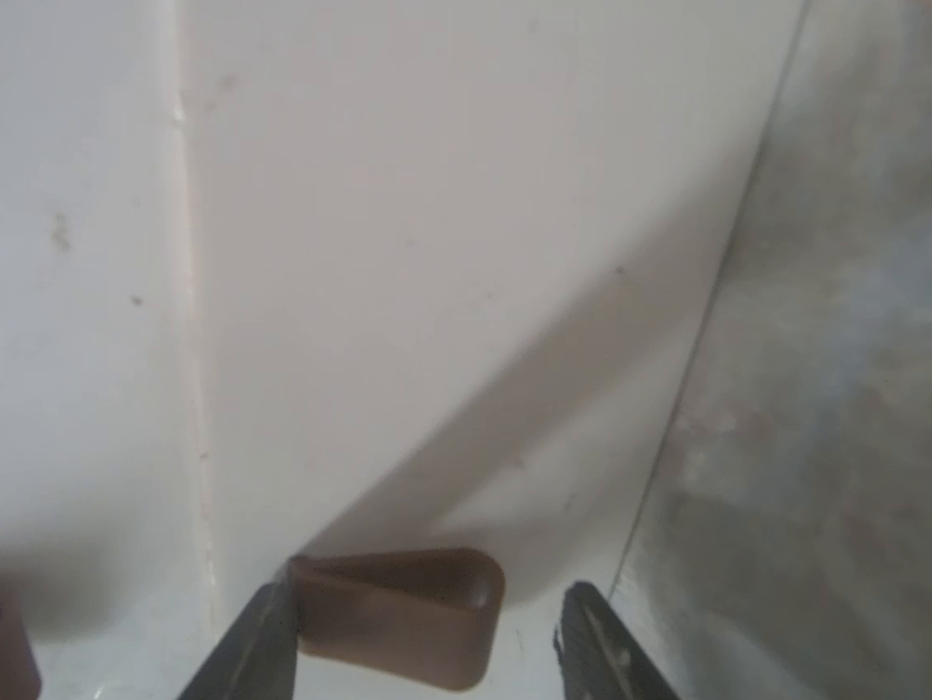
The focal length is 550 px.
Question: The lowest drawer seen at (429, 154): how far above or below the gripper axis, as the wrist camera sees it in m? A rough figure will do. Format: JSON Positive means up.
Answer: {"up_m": 0.07}

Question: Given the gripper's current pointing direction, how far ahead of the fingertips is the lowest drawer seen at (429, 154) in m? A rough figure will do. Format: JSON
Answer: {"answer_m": 0.01}

